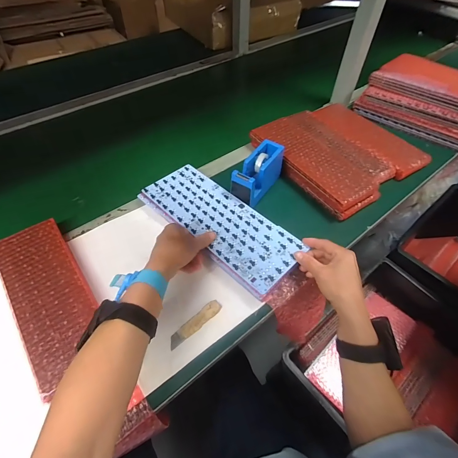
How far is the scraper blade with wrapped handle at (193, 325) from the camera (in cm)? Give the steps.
Endpoints: (170, 345), (219, 302)
Real size ≈ 9.6 cm
Size in pixels = sqrt((219 - 170)^2 + (345 - 302)^2) = 65 px
Focal length ≈ 280 px
Depth = focal length * real size / size in pixels = 280 * 9.6 / 65 = 41.4 cm
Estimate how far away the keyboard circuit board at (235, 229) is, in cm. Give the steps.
Endpoints: (165, 175), (285, 276)
Real size ≈ 28.1 cm
Size in pixels = sqrt((285 - 165)^2 + (276 - 175)^2) = 157 px
Depth = focal length * real size / size in pixels = 280 * 28.1 / 157 = 50.1 cm
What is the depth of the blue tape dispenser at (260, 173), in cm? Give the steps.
Endpoints: (280, 144), (236, 197)
Real size ≈ 13.5 cm
Size in pixels = sqrt((280 - 236)^2 + (197 - 144)^2) = 69 px
Depth = focal length * real size / size in pixels = 280 * 13.5 / 69 = 54.8 cm
